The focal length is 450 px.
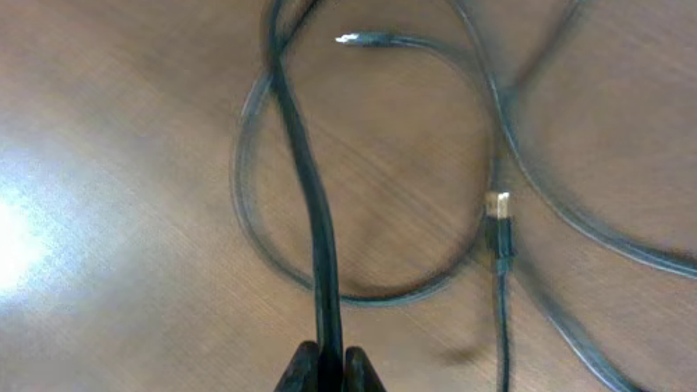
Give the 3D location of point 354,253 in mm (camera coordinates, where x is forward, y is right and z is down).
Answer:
(264, 4, 34)

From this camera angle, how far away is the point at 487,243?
0.26 metres

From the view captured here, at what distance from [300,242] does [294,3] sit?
153 mm

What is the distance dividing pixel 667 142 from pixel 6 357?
1.382 feet

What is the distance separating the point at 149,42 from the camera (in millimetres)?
302

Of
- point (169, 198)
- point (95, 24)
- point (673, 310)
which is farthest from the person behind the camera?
point (95, 24)

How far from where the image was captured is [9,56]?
316 millimetres

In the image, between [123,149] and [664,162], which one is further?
[123,149]

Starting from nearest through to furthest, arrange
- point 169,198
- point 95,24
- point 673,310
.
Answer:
point 673,310
point 169,198
point 95,24

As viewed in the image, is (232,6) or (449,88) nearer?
(449,88)

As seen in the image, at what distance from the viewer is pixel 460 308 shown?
0.828ft

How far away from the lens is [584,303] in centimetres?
24.5

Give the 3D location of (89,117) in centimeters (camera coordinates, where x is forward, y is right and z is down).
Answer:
(30.0, -17.4, -5.3)

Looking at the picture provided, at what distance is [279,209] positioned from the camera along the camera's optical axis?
0.898 ft

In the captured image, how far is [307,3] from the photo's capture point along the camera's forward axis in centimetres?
29.1

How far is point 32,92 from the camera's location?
30.9 centimetres

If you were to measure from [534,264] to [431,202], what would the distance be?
6.5 centimetres

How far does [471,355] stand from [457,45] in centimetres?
17.9

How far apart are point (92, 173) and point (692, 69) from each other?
366 mm

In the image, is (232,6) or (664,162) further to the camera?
(232,6)

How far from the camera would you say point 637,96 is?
25.6 centimetres

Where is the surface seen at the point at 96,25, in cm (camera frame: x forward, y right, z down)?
(30.9, -17.4, -11.8)

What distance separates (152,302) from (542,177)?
244mm
